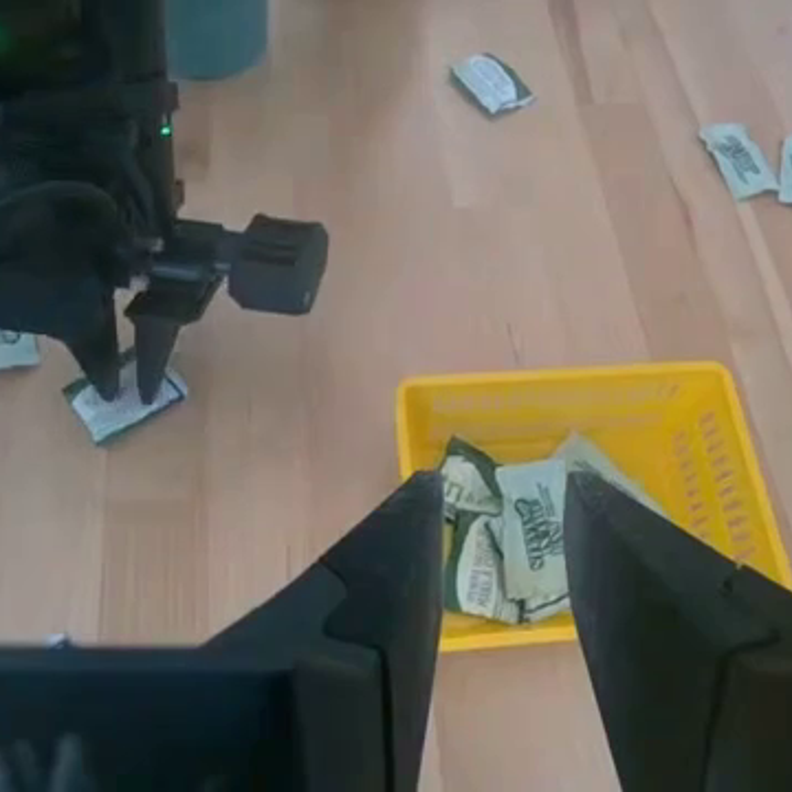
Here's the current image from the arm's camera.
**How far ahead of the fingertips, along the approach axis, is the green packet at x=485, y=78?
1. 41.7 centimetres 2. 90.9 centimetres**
1. 41.7 centimetres

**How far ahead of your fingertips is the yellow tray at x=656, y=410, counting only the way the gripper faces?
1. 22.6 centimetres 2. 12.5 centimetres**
1. 22.6 centimetres

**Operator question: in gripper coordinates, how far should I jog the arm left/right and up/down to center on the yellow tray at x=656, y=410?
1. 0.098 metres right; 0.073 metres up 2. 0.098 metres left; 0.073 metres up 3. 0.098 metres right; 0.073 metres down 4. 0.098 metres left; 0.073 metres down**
3. 0.098 metres right; 0.073 metres down

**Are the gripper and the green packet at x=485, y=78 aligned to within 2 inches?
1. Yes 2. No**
2. No

